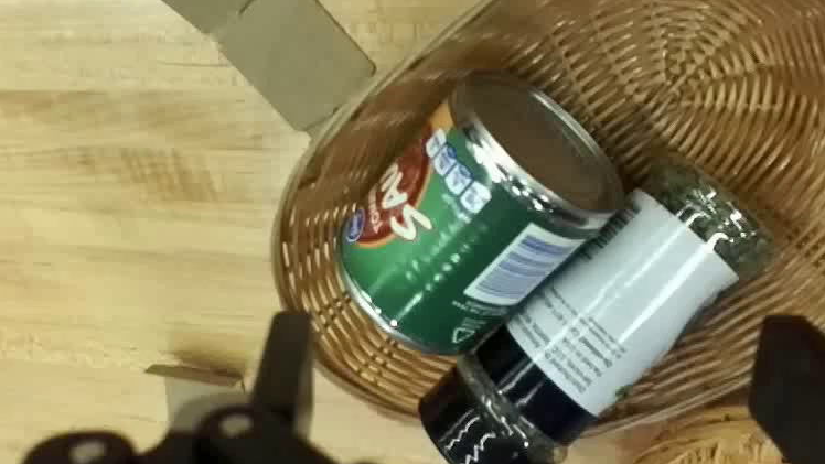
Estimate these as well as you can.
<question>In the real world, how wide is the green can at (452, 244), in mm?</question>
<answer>61</answer>
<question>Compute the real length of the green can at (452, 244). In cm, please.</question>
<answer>9.7</answer>
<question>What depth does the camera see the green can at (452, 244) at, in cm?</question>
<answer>24.9</answer>
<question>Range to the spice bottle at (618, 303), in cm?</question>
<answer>25.8</answer>
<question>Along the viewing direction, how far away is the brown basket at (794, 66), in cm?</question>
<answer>25.8</answer>
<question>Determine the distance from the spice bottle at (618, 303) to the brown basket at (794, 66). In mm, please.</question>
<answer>94</answer>
